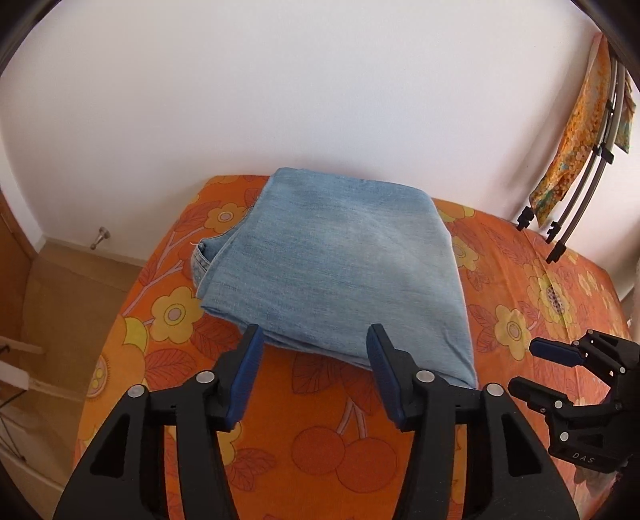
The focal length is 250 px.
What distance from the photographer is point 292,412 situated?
0.565ft

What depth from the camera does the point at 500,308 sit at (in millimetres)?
241

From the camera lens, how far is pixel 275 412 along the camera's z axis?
171mm

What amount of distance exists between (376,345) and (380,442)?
12.8 centimetres

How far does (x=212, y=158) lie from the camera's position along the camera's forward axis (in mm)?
376

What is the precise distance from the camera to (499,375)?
0.19m

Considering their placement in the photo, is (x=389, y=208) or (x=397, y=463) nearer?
(x=397, y=463)

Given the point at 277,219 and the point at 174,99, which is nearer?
the point at 277,219

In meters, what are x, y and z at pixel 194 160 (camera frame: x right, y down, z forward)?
(-0.219, -0.192, 0.379)

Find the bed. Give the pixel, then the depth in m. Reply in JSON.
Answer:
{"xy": [360, 452], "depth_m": 0.151}

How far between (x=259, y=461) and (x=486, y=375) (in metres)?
0.23

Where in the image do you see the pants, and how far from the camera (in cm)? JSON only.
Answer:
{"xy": [340, 264], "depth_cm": 22.5}

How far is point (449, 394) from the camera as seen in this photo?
0.06 meters

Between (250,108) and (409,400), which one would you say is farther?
(250,108)

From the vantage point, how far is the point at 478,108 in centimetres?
24.2

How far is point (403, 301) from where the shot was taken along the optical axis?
20.6 cm

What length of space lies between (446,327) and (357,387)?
0.09 m

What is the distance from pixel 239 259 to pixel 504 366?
0.29 meters

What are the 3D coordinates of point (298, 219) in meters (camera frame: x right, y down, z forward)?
(-0.018, -0.049, 0.254)
